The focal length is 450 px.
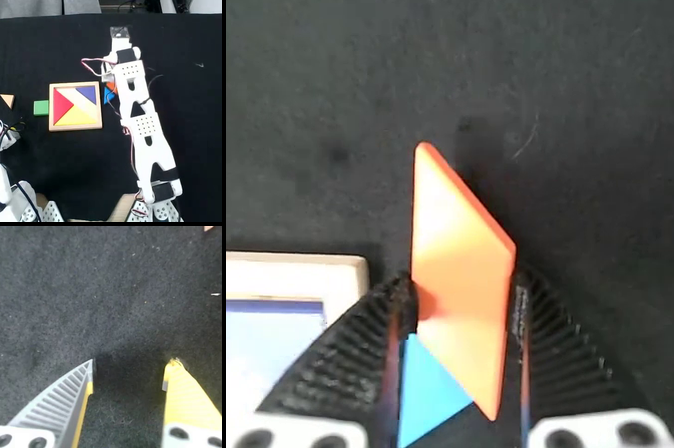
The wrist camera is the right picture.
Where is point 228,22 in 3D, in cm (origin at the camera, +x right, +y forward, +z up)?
(-6.2, 13.2, 5.7)

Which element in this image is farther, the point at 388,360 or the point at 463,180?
the point at 463,180

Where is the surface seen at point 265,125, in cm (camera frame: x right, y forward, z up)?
(-5.4, 13.8, 2.9)

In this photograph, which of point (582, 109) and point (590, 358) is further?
point (582, 109)

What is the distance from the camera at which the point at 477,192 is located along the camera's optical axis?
132 millimetres

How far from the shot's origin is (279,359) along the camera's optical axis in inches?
5.96

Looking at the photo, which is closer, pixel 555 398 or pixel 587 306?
pixel 555 398

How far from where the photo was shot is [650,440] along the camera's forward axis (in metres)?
0.072

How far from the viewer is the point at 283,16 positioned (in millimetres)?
129

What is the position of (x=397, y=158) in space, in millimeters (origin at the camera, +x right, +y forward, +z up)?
(-15, 133, 19)

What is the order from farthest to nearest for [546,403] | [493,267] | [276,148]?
[276,148] → [493,267] → [546,403]

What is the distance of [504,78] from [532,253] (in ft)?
0.166

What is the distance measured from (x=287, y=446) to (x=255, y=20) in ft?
0.365

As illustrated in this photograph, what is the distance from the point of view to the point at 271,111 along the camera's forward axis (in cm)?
13.7

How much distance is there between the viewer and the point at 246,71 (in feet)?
0.443

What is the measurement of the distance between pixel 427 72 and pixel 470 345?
0.249 ft

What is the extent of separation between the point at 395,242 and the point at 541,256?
4.5 cm

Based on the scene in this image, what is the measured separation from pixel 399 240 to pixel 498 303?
39mm

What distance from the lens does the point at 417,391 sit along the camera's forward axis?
5.67 inches

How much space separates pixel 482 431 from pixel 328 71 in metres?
0.123

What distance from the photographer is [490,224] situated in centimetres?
11.4

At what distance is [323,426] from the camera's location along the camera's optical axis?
0.257 ft

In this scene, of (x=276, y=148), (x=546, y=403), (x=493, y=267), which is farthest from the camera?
(x=276, y=148)
